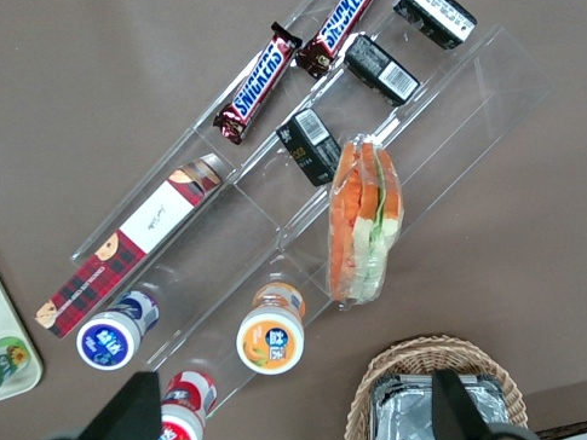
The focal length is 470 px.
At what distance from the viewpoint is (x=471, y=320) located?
604 mm

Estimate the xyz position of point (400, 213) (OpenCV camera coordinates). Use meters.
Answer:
(0.077, -0.005, 0.330)

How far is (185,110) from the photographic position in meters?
0.584

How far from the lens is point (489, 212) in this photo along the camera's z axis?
575 mm

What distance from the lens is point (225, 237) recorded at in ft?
1.992

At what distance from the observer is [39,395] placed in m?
0.677

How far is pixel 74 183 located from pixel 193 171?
19.9 cm

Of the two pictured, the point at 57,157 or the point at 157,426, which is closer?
the point at 157,426

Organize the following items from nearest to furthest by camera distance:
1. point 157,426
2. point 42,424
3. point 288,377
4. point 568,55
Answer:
point 157,426 → point 568,55 → point 288,377 → point 42,424

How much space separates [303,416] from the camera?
2.136ft

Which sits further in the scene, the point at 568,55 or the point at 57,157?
the point at 57,157

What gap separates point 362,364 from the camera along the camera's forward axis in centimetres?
62.9

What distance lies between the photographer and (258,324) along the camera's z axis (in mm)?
384

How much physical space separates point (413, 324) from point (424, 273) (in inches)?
2.82

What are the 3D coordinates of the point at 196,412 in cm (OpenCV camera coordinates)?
(-8.7, 17.4, 42.9)

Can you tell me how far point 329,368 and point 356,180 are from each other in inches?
14.54

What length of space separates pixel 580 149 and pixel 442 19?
279 millimetres

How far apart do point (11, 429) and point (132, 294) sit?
35.0 cm

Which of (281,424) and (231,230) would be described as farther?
(281,424)

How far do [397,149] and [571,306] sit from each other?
1.031 feet

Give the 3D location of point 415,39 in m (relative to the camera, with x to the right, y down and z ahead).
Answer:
(0.145, -0.216, 0.541)

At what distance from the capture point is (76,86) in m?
0.590

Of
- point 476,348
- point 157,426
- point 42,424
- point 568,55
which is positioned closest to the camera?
point 157,426
